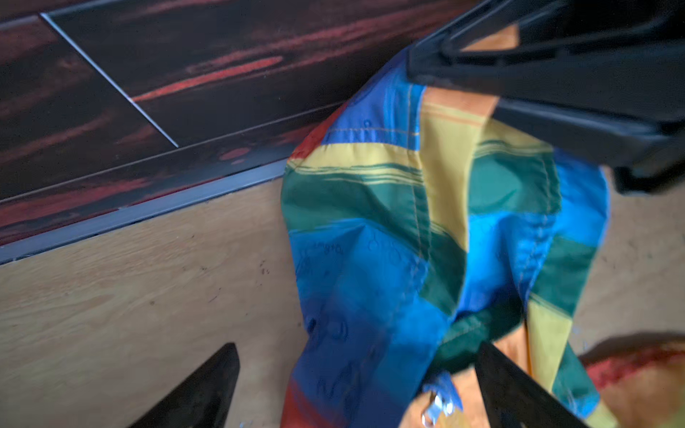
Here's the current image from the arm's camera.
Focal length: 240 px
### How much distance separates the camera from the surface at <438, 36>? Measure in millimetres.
96

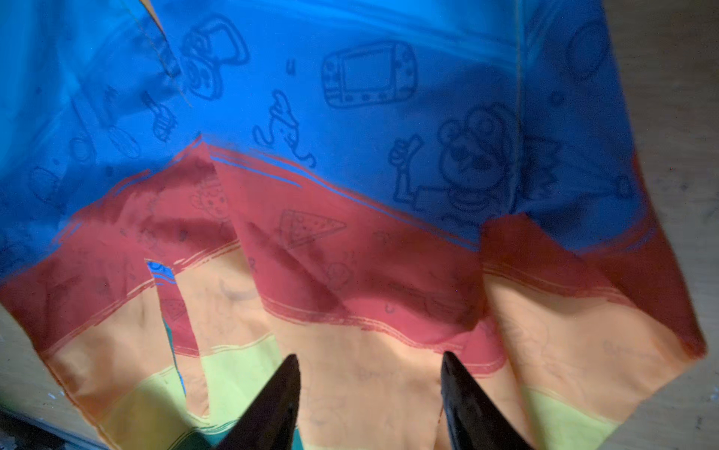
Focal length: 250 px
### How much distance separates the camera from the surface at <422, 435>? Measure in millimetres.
125

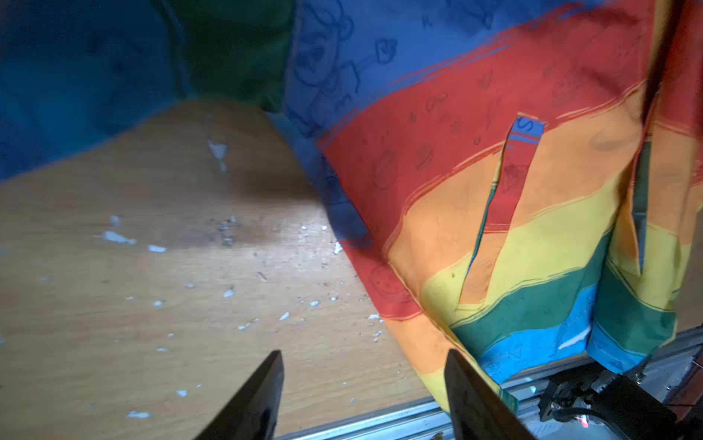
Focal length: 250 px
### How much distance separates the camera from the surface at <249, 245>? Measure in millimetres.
132

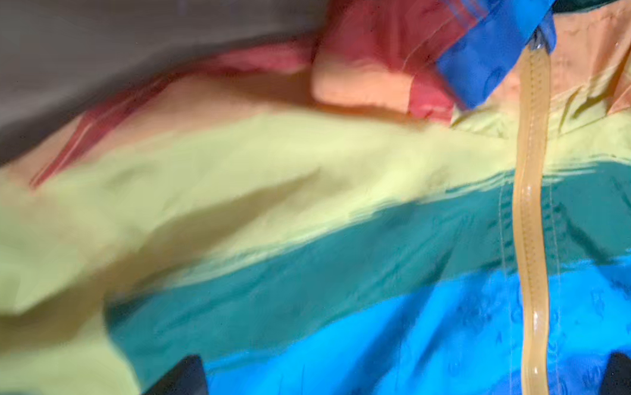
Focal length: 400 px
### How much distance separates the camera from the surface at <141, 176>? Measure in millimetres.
186

